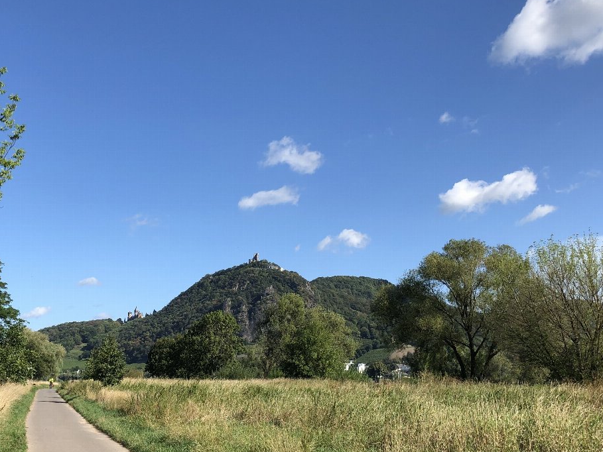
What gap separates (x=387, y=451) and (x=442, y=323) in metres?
32.1

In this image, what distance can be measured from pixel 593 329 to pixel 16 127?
95.1 feet

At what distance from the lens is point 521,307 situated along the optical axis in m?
30.8

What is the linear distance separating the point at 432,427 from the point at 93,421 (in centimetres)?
1620

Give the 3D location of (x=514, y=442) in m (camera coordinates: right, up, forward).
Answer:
(3.44, -3.55, 8.43)

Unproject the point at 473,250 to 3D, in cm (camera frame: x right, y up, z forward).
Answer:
(1290, -204, 4018)

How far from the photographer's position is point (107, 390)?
33260 mm

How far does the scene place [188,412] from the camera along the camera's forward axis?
52.8 ft

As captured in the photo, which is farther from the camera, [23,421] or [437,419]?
[23,421]

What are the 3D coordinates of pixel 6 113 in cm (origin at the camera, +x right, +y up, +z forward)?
(-988, 376, 1652)

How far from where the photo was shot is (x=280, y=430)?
38.8 ft

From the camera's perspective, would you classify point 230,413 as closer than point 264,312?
Yes

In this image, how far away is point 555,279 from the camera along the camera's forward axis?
93.4 feet

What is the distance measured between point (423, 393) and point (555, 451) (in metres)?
10.3

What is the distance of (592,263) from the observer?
90.3 ft

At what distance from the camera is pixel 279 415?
14.5m

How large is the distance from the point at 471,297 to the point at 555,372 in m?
10.2

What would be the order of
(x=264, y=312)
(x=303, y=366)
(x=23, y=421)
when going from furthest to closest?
(x=264, y=312) → (x=303, y=366) → (x=23, y=421)

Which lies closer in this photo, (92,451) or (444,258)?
(92,451)

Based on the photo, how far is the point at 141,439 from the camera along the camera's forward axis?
45.9 feet

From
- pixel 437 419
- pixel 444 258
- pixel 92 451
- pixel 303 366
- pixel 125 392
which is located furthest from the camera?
pixel 303 366

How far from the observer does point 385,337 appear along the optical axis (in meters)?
44.9

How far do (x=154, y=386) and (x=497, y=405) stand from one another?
19.3 m
